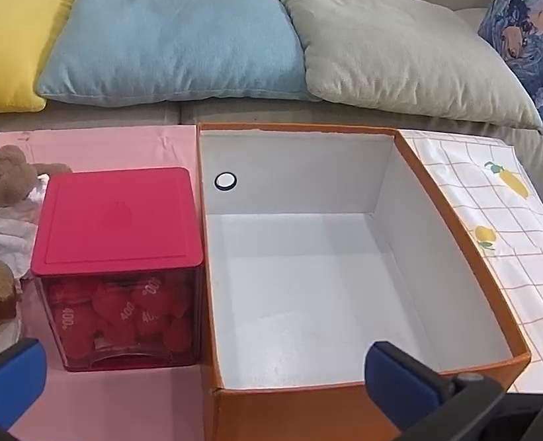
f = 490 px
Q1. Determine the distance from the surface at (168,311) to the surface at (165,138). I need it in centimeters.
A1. 37.6 centimeters

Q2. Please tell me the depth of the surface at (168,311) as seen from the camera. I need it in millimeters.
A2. 366 millimeters

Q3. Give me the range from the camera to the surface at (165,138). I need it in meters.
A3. 0.686 meters

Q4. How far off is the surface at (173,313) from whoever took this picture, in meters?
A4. 0.369 meters

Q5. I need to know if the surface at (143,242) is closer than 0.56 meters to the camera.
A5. Yep

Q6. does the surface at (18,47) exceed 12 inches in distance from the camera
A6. Yep

